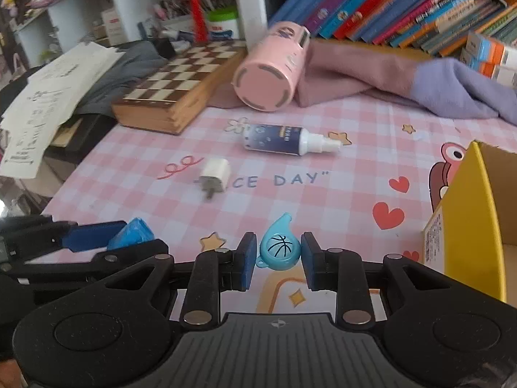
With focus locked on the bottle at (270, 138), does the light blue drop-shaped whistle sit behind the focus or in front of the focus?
in front of the focus
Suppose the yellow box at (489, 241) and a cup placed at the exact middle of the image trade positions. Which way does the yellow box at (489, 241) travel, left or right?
left
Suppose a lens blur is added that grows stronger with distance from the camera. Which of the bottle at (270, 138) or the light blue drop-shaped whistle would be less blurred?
the light blue drop-shaped whistle
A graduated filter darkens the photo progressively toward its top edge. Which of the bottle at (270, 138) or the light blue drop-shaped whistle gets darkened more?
the bottle
